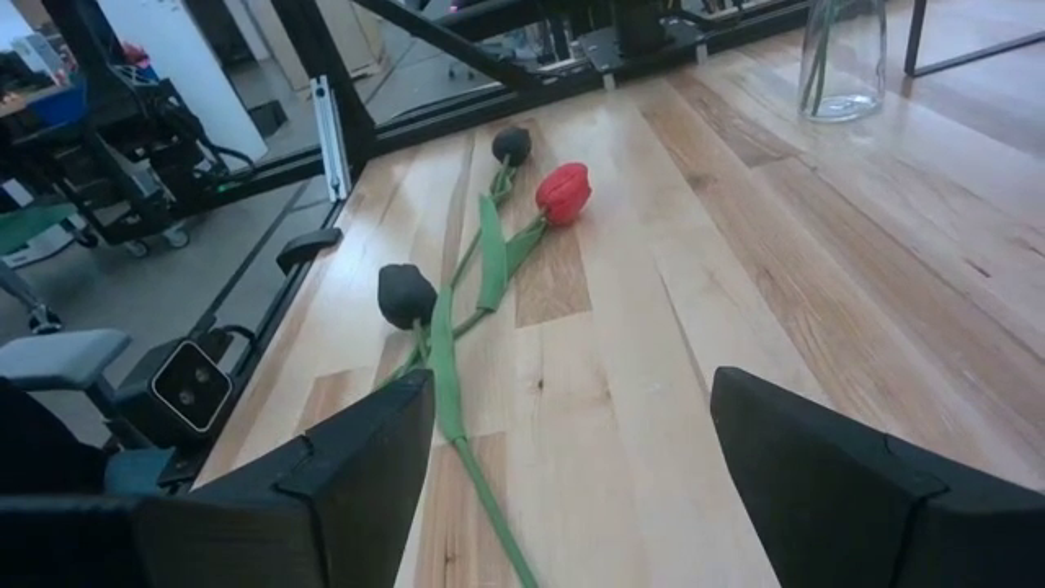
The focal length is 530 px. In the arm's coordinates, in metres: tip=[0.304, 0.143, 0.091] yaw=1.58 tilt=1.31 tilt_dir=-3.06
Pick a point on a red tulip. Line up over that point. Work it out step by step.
Red tulip: at (562, 193)
Going straight down, the gripper lands: below the picture
Error right in the picture ≈ -0.007 m
Error up in the picture ≈ 0.269 m
Picture right, in the arm's axes = (cos(yaw), sin(yaw)) = (cos(1.58), sin(1.58)) = (-0.009, 1.000)
Picture up, in the arm's axes = (-sin(yaw), cos(yaw)) = (-1.000, -0.009)
Move = error right × picture right + error up × picture up = -0.007 × (-0.009, 1.000) + 0.269 × (-1.000, -0.009) = (-0.269, -0.009) m
Target = tip + move = (0.304, 0.143) + (-0.269, -0.009) = (0.035, 0.134) m
Length of the move = √((-0.269)² + (-0.009)²) = 0.269 m
Lined up before moving (within 0.02 m)? 0.269 ≥ 0.02, so no
